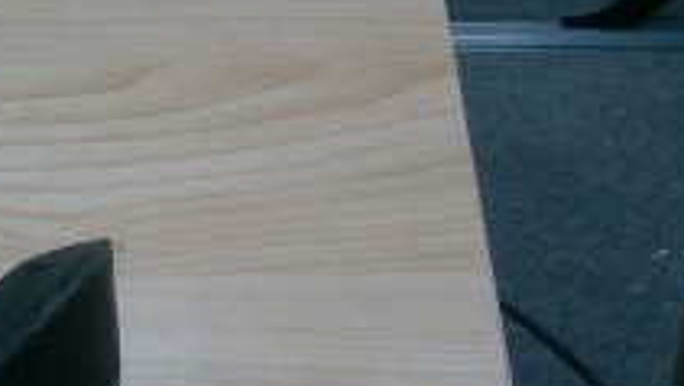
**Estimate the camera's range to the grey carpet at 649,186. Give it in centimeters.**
96cm

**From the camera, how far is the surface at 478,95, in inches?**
44in

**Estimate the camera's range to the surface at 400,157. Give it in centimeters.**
19cm

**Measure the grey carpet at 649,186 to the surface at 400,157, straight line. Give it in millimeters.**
863mm

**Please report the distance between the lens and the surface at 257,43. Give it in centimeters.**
23cm

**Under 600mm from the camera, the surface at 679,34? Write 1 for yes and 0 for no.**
0

